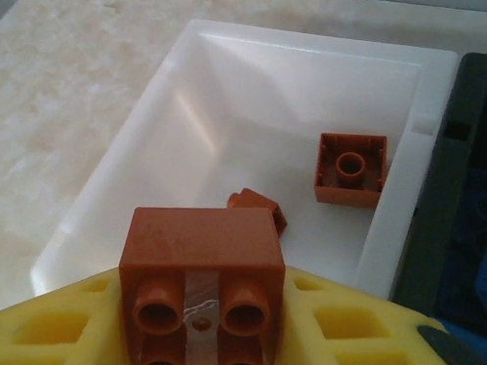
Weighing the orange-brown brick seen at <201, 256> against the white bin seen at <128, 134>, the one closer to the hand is the orange-brown brick.
